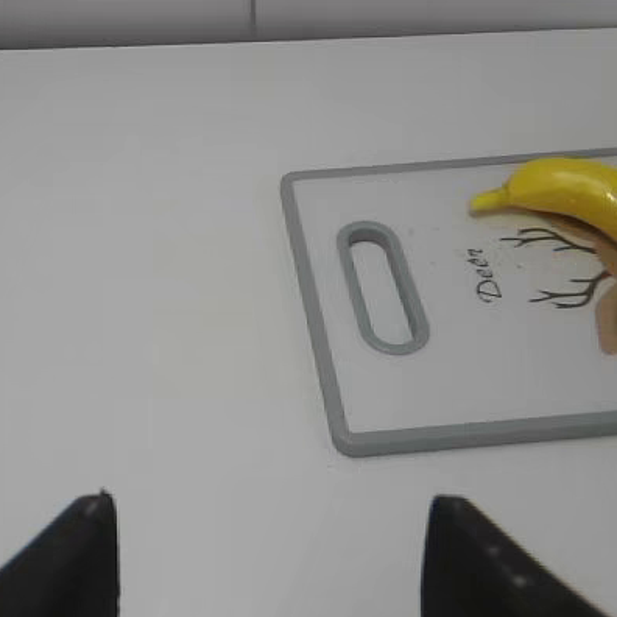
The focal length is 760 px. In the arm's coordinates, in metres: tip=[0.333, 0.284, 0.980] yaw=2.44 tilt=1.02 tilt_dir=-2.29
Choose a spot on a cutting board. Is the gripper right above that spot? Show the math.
Cutting board: at (455, 320)
Spot straight below the gripper: below the image
Error right in the image ~ 0.116 m
Error up in the image ~ 0.241 m
Image right, in the arm's axes = (cos(yaw), sin(yaw)) = (cos(2.44), sin(2.44)) = (-0.764, 0.645)
Image up, in the arm's axes = (-sin(yaw), cos(yaw)) = (-0.645, -0.764)
Move = error right * image right + error up * image up = 0.116 * (-0.764, 0.645) + 0.241 * (-0.645, -0.764) = (-0.244, -0.109) m
Goal = tip + move = (0.333, 0.284) + (-0.244, -0.109) = (0.089, 0.175) m
Distance to move = sqrt((-0.244)**2 + (-0.109)**2) = 0.267 m
Lined up (within 0.02 m)? 0.267 >= 0.02, so no
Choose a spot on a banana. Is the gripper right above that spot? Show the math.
Banana: at (614, 201)
Spot straight below the gripper: below the image
Error right in the image ~ 0.217 m
Error up in the image ~ 0.312 m
Image right, in the arm's axes = (cos(yaw), sin(yaw)) = (cos(2.44), sin(2.44)) = (-0.764, 0.645)
Image up, in the arm's axes = (-sin(yaw), cos(yaw)) = (-0.645, -0.764)
Move = error right * image right + error up * image up = 0.217 * (-0.764, 0.645) + 0.312 * (-0.645, -0.764) = (-0.367, -0.098) m
Goal = tip + move = (0.333, 0.284) + (-0.367, -0.098) = (-0.034, 0.186) m
Distance to move = sqrt((-0.367)**2 + (-0.098)**2) = 0.380 m
Lined up (within 0.02 m)? 0.380 >= 0.02, so no
